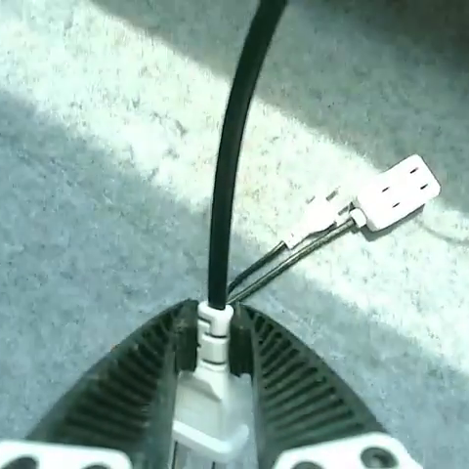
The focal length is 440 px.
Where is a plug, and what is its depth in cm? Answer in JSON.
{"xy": [399, 191], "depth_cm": 28.3}
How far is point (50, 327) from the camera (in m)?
0.280
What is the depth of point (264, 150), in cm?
30.1
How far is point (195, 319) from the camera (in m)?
0.123
